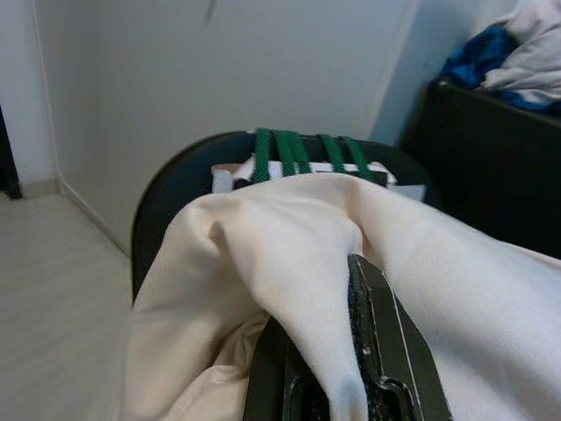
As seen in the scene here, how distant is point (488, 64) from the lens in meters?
0.59

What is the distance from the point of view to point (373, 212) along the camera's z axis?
0.11m

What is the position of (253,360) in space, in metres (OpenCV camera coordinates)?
(-0.006, 0.029, 0.067)

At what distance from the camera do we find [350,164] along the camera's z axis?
450 mm

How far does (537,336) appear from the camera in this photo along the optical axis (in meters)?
0.07

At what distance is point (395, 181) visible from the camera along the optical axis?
0.46 meters

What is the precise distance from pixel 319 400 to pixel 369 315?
1.9 cm

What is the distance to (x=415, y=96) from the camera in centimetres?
58.7

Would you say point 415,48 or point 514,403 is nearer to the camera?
point 514,403

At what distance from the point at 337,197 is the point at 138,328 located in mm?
75

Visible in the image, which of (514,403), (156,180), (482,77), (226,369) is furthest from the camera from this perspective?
(482,77)

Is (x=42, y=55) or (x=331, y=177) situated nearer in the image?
(x=331, y=177)

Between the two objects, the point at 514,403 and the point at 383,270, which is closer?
the point at 514,403

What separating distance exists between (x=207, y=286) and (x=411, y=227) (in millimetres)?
61

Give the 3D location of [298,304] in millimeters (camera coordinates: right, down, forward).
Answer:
(3, 17, 65)

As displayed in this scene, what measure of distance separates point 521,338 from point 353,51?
1.640 feet

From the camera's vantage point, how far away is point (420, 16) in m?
0.45

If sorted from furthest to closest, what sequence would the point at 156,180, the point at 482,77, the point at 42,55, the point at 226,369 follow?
the point at 42,55 > the point at 482,77 > the point at 156,180 > the point at 226,369

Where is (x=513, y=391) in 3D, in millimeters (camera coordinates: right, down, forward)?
(45, 35, 68)

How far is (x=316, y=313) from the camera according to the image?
0.06 meters

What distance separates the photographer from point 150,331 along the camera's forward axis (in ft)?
0.34

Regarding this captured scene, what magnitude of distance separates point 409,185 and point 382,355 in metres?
0.45

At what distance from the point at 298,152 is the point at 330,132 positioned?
15.2cm
